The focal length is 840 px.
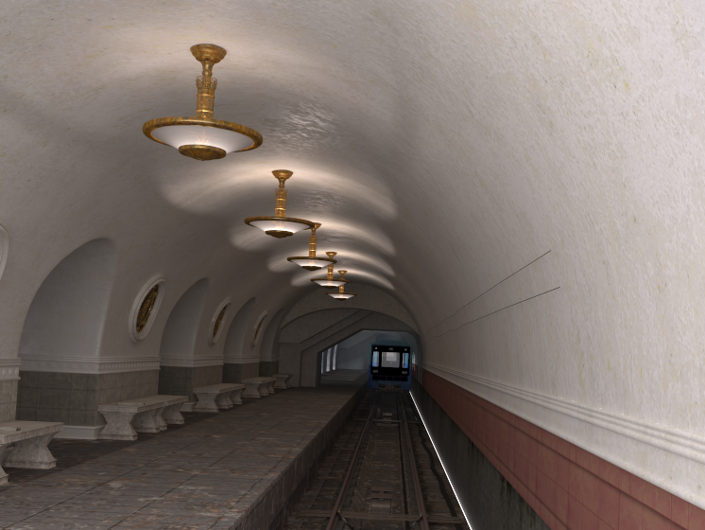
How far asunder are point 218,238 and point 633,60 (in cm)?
1311

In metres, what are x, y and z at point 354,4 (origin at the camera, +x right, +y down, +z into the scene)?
(0.02, -1.66, 5.44)

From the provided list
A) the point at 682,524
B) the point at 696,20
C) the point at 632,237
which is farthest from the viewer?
the point at 632,237

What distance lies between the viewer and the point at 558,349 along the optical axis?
5.69 metres

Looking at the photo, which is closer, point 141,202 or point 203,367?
point 141,202

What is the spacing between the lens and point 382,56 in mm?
6070

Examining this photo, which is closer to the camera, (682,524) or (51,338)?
(682,524)

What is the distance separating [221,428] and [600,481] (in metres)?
11.3

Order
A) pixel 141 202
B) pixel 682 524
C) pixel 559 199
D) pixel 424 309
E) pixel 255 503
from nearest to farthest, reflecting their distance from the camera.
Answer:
pixel 682 524
pixel 559 199
pixel 255 503
pixel 141 202
pixel 424 309

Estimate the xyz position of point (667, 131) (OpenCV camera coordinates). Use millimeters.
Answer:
(1114, -472, 2953)

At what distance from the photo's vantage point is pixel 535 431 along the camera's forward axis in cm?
666

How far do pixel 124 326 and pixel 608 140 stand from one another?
36.9 ft

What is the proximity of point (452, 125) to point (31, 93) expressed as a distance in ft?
12.0

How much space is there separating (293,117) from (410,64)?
3.53m

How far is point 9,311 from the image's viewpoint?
961cm

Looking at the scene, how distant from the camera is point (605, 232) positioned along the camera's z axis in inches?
160

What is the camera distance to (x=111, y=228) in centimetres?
1125

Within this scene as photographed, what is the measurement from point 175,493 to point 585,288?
5182mm

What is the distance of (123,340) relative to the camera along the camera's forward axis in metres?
13.7

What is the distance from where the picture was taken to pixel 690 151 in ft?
9.28

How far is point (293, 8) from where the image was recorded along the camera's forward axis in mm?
6032

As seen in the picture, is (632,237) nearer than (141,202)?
Yes

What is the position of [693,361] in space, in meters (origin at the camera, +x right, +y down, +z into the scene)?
(1.30, 0.36, 3.14)
